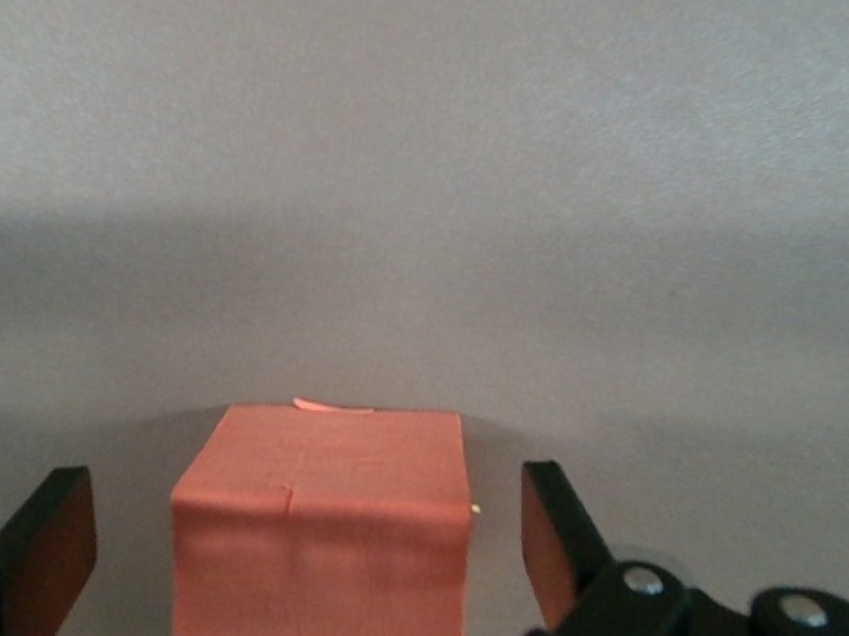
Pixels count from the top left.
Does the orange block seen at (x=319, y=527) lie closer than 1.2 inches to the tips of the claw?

yes

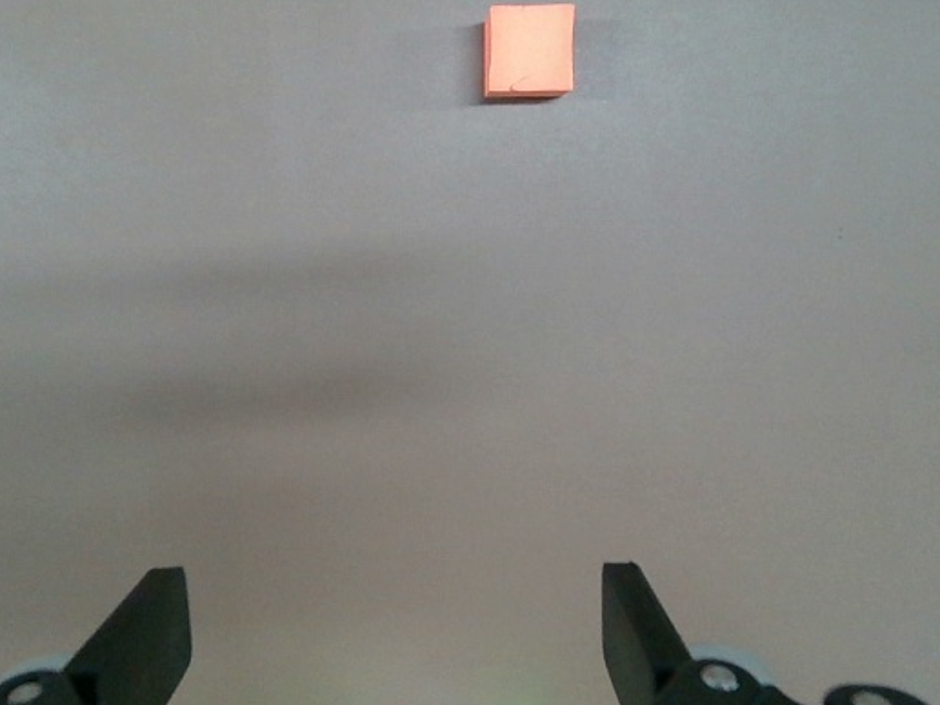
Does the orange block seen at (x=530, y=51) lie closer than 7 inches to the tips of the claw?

no

